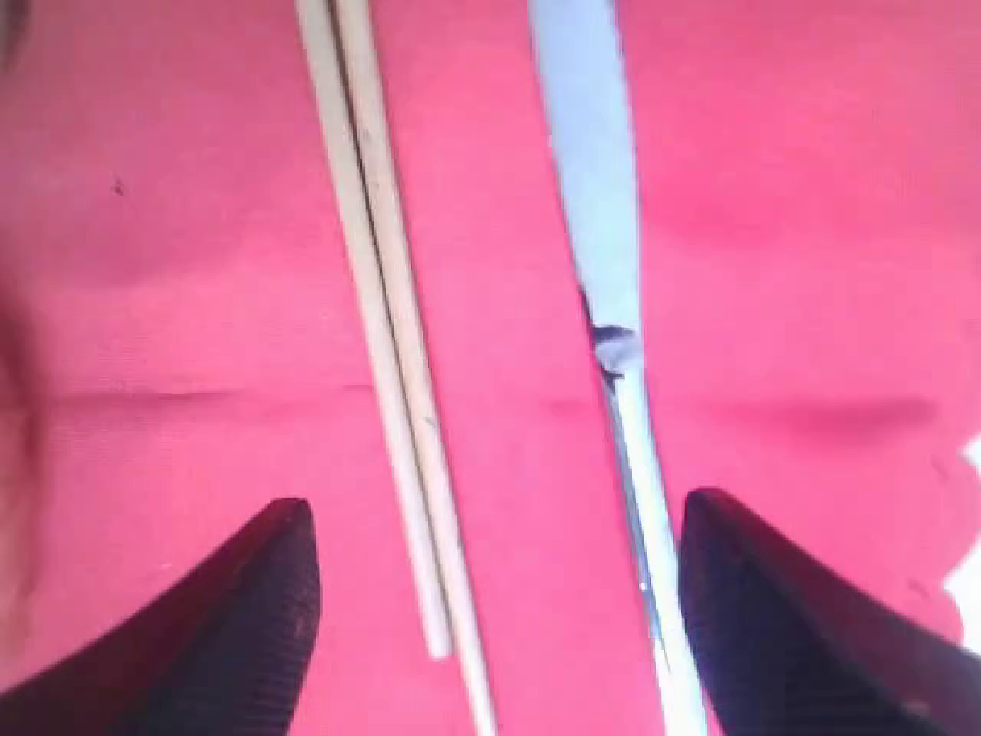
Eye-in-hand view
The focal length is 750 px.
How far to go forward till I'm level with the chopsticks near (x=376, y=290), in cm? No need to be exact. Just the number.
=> 6
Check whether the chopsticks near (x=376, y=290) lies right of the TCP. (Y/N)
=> N.
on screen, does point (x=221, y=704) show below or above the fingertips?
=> Below.
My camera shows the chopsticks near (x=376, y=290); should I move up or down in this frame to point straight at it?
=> up
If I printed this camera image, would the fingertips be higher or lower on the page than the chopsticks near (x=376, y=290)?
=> Lower.
